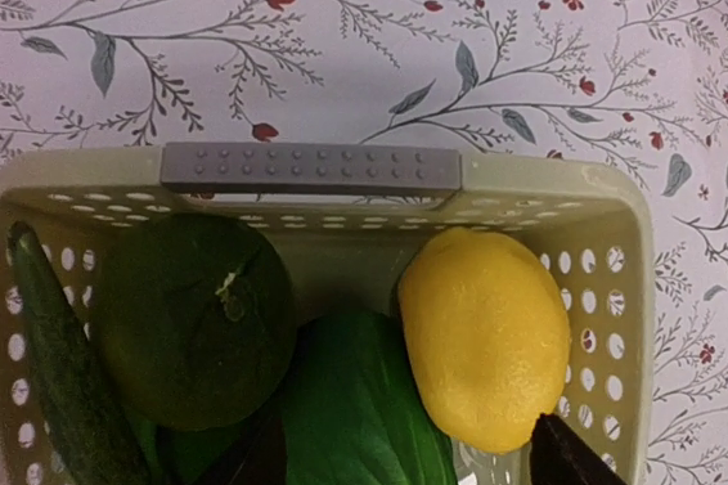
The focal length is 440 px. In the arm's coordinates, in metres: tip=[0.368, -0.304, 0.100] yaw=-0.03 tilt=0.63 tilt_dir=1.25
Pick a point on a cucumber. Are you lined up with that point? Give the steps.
Cucumber: at (64, 389)
Spot straight below the gripper: (379, 388)
Gap right in the picture ~ -0.096 m
Gap up in the picture ~ 0.003 m
Picture right, in the arm's axes = (cos(yaw), sin(yaw)) = (cos(-0.03), sin(-0.03)) = (1.000, -0.030)
Picture up, in the arm's axes = (-sin(yaw), cos(yaw)) = (0.030, 1.000)
Move = gap right * picture right + gap up * picture up = -0.096 * (1.000, -0.030) + 0.003 * (0.030, 1.000) = (-0.096, 0.006) m
New position = tip + move = (0.368, -0.304) + (-0.096, 0.006) = (0.272, -0.298) m
Length of the move = sqrt((-0.096)**2 + 0.006**2) = 0.096 m
Lined up (within 0.02 m)? 0.096 >= 0.02, so no
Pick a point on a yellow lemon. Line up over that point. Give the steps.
Yellow lemon: at (482, 350)
Spot straight below the gripper: (379, 388)
Gap right in the picture ~ 0.030 m
Gap up in the picture ~ 0.016 m
Picture right, in the arm's axes = (cos(yaw), sin(yaw)) = (cos(-0.03), sin(-0.03)) = (1.000, -0.030)
Picture up, in the arm's axes = (-sin(yaw), cos(yaw)) = (0.030, 1.000)
Move = gap right * picture right + gap up * picture up = 0.030 * (1.000, -0.030) + 0.016 * (0.030, 1.000) = (0.030, 0.015) m
New position = tip + move = (0.368, -0.304) + (0.030, 0.015) = (0.398, -0.289) m
Length of the move = sqrt(0.030**2 + 0.015**2) = 0.034 m
Lined up before moving (within 0.02 m)? 0.034 >= 0.02, so no
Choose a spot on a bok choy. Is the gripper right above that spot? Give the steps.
Bok choy: at (367, 440)
Spot straight below the gripper: (379, 388)
Gap right in the picture ~ -0.005 m
Gap up in the picture ~ -0.017 m
Picture right, in the arm's axes = (cos(yaw), sin(yaw)) = (cos(-0.03), sin(-0.03)) = (1.000, -0.030)
Picture up, in the arm's axes = (-sin(yaw), cos(yaw)) = (0.030, 1.000)
Move = gap right * picture right + gap up * picture up = -0.005 * (1.000, -0.030) + (-0.017) * (0.030, 1.000) = (-0.006, -0.017) m
New position = tip + move = (0.368, -0.304) + (-0.006, -0.017) = (0.362, -0.321) m
Length of the move = sqrt((-0.006)**2 + (-0.017)**2) = 0.018 m
Lined up (within 0.02 m)? 0.018 < 0.02, so yes
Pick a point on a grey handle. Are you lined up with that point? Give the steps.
Grey handle: at (309, 167)
Spot straight below the gripper: (379, 388)
Gap right in the picture ~ -0.024 m
Gap up in the picture ~ 0.065 m
Picture right, in the arm's axes = (cos(yaw), sin(yaw)) = (cos(-0.03), sin(-0.03)) = (1.000, -0.030)
Picture up, in the arm's axes = (-sin(yaw), cos(yaw)) = (0.030, 1.000)
Move = gap right * picture right + gap up * picture up = -0.024 * (1.000, -0.030) + 0.065 * (0.030, 1.000) = (-0.022, 0.066) m
New position = tip + move = (0.368, -0.304) + (-0.022, 0.066) = (0.346, -0.238) m
Length of the move = sqrt((-0.022)**2 + 0.066**2) = 0.070 m
Lined up (within 0.02 m)? 0.070 >= 0.02, so no
